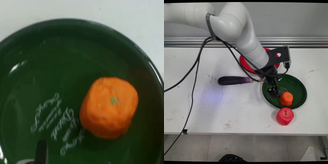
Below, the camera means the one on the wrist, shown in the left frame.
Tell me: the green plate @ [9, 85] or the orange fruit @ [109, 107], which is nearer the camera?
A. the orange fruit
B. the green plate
A.
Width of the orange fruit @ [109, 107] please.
2 in
